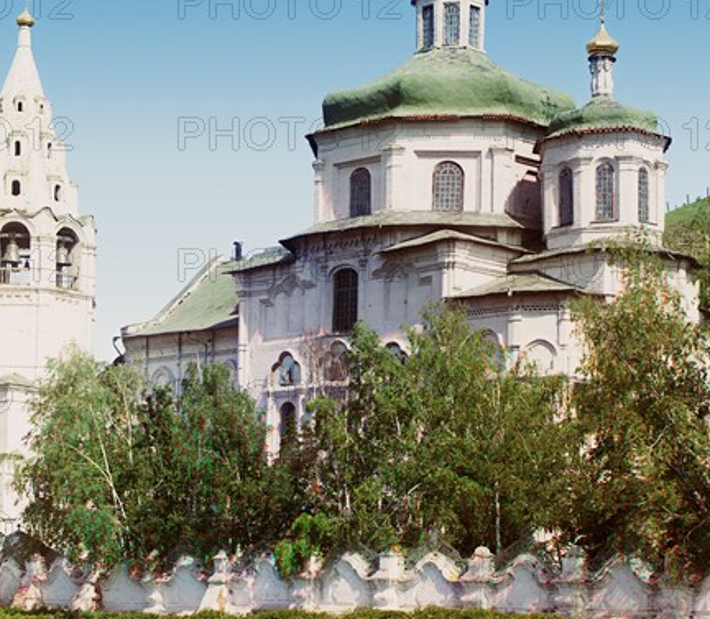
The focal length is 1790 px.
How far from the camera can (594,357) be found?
3101 cm

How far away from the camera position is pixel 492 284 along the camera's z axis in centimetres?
4303

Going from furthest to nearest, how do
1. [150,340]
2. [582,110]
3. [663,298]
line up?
[150,340], [582,110], [663,298]

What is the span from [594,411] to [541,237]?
52.6 ft

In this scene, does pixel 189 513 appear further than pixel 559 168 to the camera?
No

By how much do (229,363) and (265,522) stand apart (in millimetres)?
18383

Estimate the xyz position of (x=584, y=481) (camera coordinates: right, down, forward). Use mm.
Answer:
(3891, 2928, 30402)

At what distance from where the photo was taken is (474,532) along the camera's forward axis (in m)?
32.7

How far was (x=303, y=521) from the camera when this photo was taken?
107 feet

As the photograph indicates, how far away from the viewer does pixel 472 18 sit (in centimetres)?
4975

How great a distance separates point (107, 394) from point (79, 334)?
25613mm

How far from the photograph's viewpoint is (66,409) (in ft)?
128

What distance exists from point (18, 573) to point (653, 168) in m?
18.3

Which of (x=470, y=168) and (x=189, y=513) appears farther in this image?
(x=470, y=168)

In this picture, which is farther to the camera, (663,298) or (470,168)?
(470,168)

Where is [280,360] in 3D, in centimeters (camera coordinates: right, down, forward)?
(-198, 135, 4726)

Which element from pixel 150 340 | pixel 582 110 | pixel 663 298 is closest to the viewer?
pixel 663 298

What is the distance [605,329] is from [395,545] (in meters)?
5.31

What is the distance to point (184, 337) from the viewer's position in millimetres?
54570

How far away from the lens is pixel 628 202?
43.5m

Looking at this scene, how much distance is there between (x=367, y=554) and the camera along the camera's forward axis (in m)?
31.7

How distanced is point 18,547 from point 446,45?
19291 mm

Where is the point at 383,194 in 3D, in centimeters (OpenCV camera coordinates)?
(75, -298, 4622)
